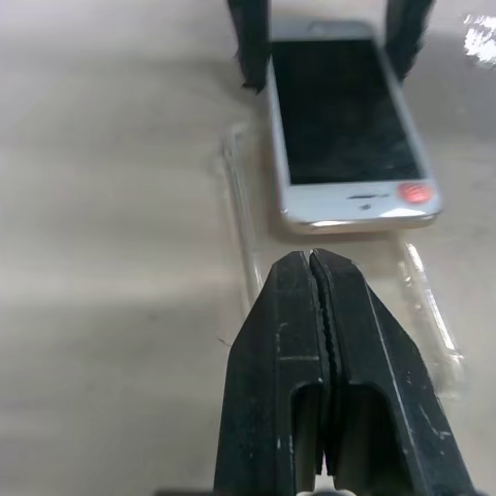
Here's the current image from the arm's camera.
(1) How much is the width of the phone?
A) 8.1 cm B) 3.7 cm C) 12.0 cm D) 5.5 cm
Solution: D
